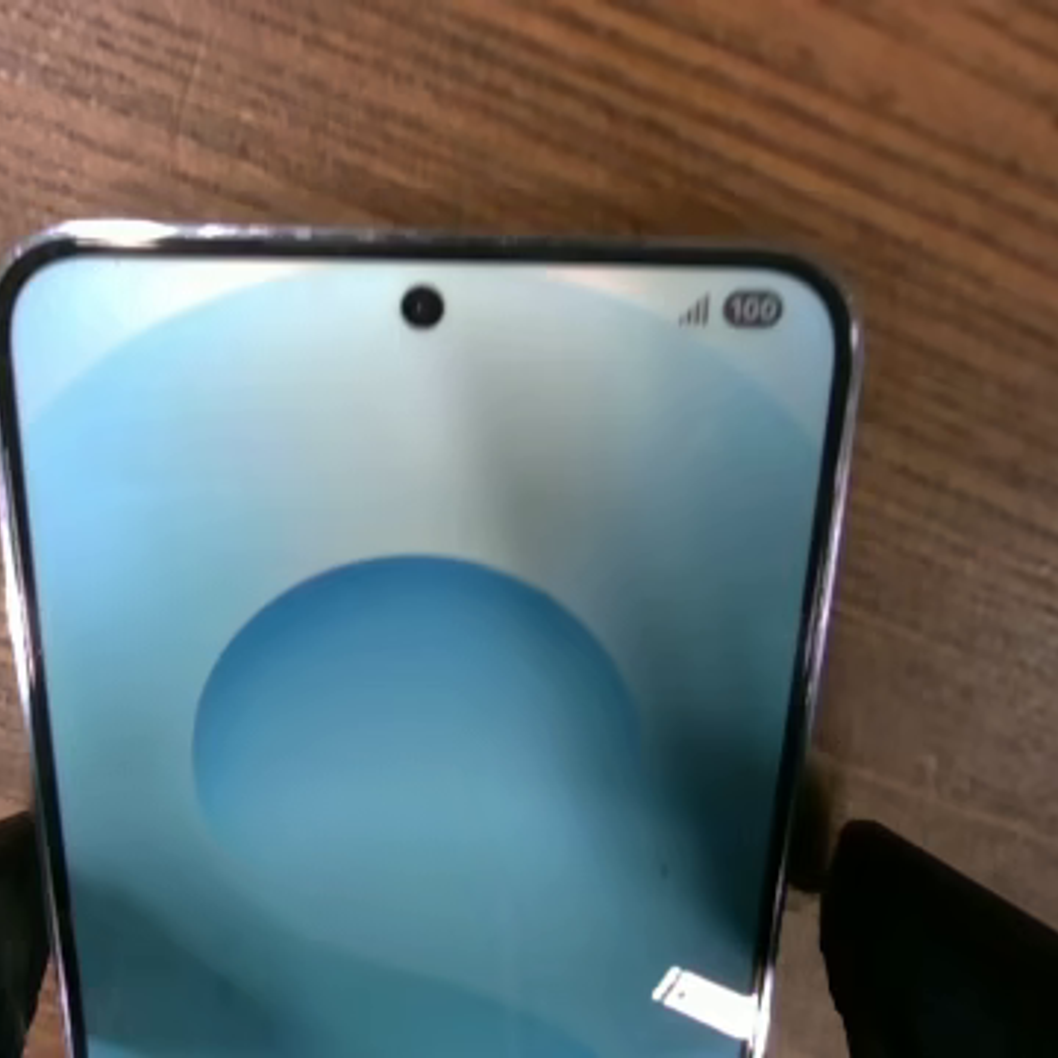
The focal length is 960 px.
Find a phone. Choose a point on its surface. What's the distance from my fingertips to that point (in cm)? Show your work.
Where the fingertips would meet: at (444, 869), depth ≈ 9.5 cm
Phone: at (424, 471), depth ≈ 7.8 cm
Ahead = object depth - fingertip depth = 7.8 - 9.5 = -1.7 cm
Right of the fingertips ≈ -0.1 cm
Down from the fingertips ≈ -3.9 cm
Distance = sqrt(ahead^2 + right^2 + down^2) = sqrt((-1.7)^2 + (-0.1)^2 + (-3.9)^2) = 4.3 cm
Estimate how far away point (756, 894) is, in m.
0.089
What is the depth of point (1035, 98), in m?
0.080
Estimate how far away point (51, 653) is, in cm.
8.1
